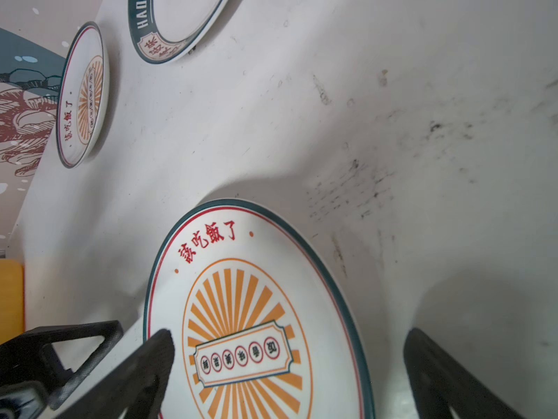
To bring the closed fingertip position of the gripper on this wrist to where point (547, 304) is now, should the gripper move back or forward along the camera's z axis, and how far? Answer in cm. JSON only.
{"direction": "back", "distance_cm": 1.8}

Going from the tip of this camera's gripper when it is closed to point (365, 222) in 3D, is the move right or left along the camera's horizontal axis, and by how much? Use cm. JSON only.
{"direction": "right", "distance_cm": 3.9}

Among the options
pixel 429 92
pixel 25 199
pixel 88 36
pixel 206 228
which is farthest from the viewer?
pixel 25 199

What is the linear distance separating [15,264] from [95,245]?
0.39 meters

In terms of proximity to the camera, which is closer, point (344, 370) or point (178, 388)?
point (344, 370)

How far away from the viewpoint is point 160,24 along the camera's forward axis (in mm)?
228

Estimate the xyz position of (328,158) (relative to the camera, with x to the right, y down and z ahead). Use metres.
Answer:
(0.027, -0.026, 0.127)

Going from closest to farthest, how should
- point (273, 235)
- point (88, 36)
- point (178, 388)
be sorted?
point (273, 235) < point (178, 388) < point (88, 36)

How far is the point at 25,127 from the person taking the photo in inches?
18.10

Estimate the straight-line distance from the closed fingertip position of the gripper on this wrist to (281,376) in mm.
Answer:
51

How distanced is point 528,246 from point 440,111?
0.190 feet

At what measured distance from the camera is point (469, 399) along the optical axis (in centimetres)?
6.0

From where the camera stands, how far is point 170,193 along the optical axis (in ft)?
0.71

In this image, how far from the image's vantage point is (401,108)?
10.6 centimetres

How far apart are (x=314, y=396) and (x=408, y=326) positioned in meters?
0.06

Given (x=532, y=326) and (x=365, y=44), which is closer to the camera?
(x=532, y=326)

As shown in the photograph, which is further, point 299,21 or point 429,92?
point 299,21

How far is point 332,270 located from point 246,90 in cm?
12.7

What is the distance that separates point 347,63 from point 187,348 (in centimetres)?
20.9

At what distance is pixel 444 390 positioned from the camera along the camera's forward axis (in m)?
0.07

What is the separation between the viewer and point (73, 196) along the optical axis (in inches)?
14.56

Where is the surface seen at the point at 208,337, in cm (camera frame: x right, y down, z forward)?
(-5.0, 8.4, 16.9)

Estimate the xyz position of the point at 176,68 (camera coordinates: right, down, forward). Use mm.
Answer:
(-94, -122, 220)

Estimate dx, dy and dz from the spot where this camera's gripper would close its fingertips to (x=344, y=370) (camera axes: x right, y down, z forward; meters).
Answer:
(0.026, 0.017, 0.008)

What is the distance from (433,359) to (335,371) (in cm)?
4.7

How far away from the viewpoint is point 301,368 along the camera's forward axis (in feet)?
0.40

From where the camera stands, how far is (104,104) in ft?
0.93
